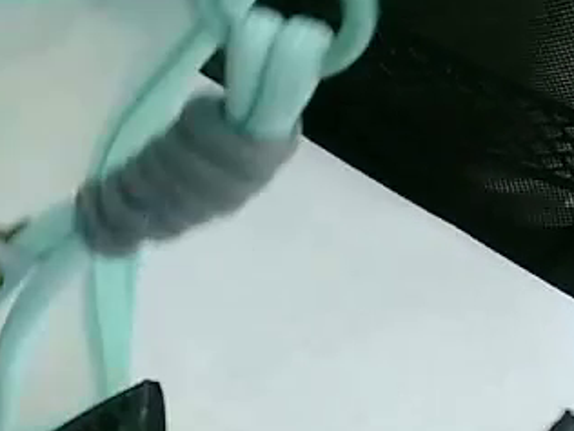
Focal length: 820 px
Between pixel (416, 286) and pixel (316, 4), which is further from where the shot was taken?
Pixel (316, 4).

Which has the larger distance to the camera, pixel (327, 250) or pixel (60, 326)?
Pixel (327, 250).

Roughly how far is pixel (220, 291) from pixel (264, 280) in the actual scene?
Approximately 2.6 centimetres.

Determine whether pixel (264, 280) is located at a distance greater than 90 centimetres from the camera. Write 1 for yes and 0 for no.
0

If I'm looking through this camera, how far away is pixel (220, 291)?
Approximately 40.4 centimetres.

